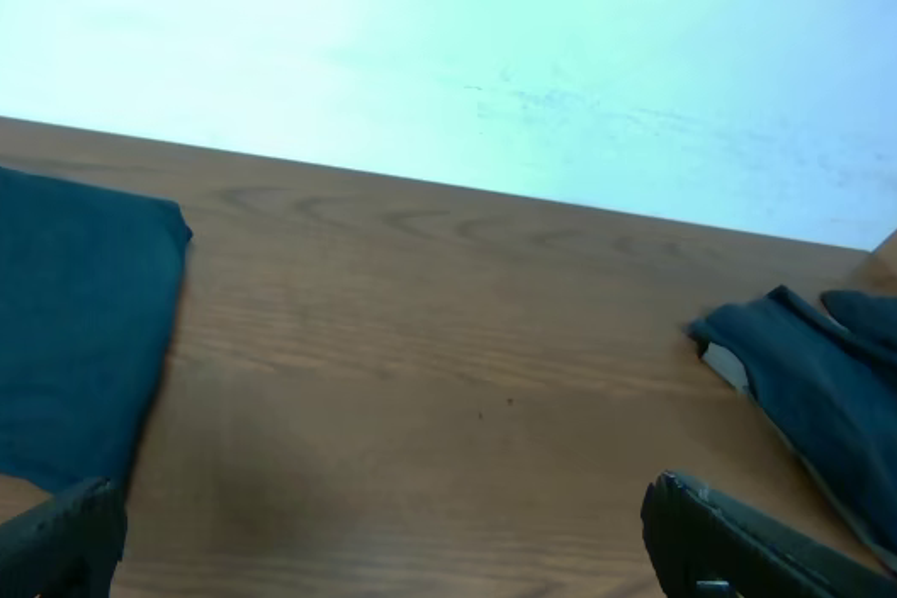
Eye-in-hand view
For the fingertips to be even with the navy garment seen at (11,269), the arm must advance 29.9 cm.
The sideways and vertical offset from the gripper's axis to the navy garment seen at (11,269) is 27.4 cm to the left and 7.9 cm down.
